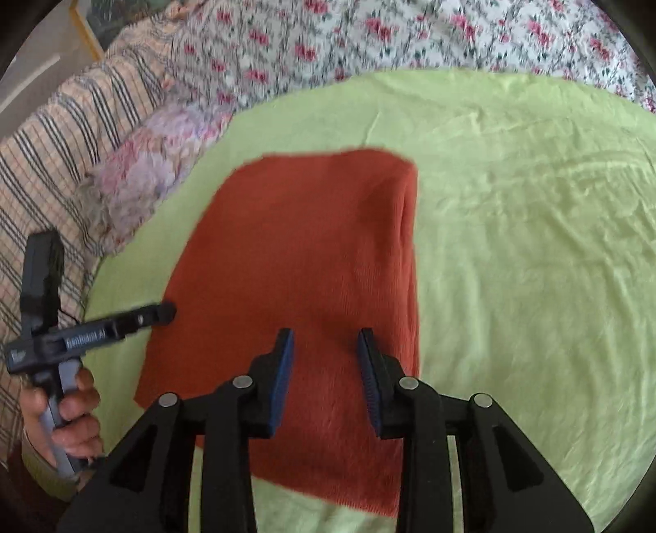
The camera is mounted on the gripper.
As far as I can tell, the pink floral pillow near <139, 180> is 0.438 metres from the camera.
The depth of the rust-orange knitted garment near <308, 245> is 0.171 metres.
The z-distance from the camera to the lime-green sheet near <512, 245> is 0.153 metres.
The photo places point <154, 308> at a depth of 0.182 metres.
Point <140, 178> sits 0.440 metres from the camera.
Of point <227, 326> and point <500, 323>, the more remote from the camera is point <227, 326>.
